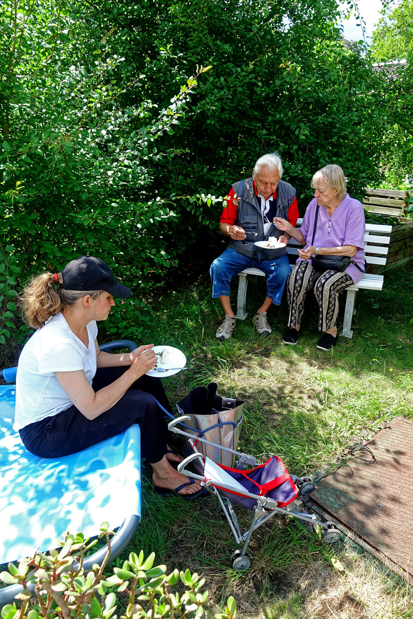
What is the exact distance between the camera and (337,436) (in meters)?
3.12

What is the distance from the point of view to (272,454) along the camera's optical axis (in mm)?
2973

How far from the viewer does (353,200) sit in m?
4.20

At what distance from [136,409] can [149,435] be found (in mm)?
187

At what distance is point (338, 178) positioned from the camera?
4.12 metres

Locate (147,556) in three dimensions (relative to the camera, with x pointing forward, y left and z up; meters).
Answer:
(2.45, 0.33, -1.39)

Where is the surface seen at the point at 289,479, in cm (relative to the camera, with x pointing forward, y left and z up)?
(226, -43, -88)

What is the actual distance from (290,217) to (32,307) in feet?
10.4

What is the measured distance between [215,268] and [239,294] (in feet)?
1.36

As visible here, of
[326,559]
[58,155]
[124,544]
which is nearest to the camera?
[124,544]

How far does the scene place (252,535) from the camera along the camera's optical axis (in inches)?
95.3

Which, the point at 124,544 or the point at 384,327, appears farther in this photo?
the point at 384,327

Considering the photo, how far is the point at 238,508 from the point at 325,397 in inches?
50.7

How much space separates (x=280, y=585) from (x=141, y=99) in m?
4.59

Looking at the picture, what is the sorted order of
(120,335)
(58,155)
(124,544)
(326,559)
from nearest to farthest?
(124,544) → (326,559) → (58,155) → (120,335)

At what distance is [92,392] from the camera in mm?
2303

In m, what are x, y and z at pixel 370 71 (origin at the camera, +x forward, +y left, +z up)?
(4.65, -1.76, 2.55)

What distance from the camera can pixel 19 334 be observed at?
3.30 m

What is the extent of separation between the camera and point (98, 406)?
91.1 inches

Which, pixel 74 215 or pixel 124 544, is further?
pixel 74 215

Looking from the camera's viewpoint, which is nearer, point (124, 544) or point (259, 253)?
point (124, 544)

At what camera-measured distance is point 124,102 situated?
4719 millimetres

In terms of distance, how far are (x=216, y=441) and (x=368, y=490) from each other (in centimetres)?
100
